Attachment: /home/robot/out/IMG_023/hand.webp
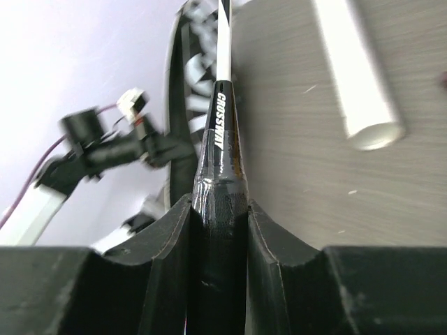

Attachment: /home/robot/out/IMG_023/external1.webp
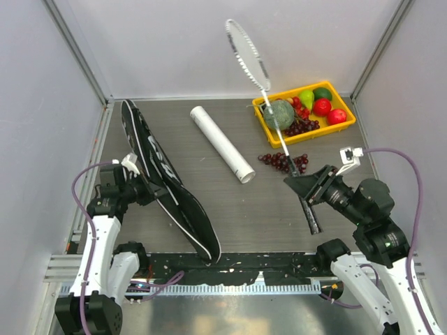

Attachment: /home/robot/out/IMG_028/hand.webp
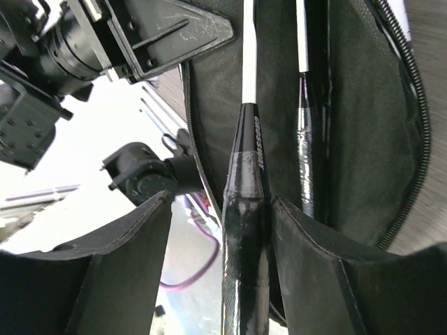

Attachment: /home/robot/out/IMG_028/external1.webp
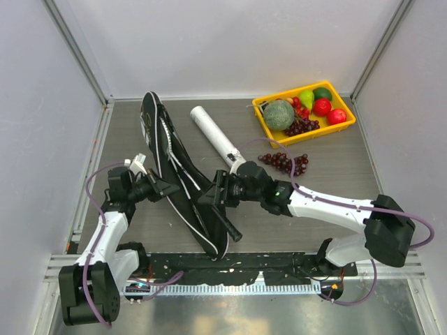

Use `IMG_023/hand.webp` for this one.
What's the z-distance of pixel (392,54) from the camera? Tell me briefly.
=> Depth: 43.1 cm.
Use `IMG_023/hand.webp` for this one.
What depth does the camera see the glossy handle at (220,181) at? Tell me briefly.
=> Roughly 12.0 cm from the viewpoint.
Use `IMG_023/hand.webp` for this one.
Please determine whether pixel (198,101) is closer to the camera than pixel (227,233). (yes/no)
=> No
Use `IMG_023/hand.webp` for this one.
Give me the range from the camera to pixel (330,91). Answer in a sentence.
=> It's roughly 49.6 cm from the lens.
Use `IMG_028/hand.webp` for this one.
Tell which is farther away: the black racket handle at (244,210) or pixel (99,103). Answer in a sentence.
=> Pixel (99,103) is the more distant one.
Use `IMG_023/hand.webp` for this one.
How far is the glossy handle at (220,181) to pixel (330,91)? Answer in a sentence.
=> That's roughly 44.8 cm.
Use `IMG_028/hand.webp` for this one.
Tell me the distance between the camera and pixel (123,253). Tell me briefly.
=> Estimated at 8.1 cm.
